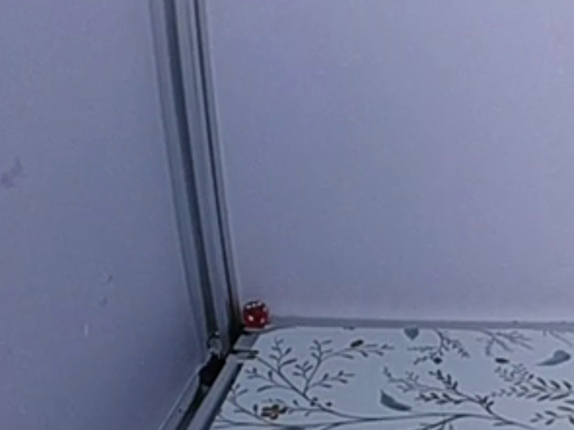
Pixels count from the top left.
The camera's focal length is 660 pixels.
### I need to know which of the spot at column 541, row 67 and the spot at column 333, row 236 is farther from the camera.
The spot at column 333, row 236

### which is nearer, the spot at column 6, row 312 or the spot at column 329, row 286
The spot at column 6, row 312

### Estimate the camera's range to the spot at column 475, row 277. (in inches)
Approximately 19.5 inches

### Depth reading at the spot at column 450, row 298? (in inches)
Approximately 19.9 inches

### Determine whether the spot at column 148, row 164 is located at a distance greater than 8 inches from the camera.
Yep

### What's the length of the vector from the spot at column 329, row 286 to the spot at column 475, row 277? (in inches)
Approximately 4.6 inches

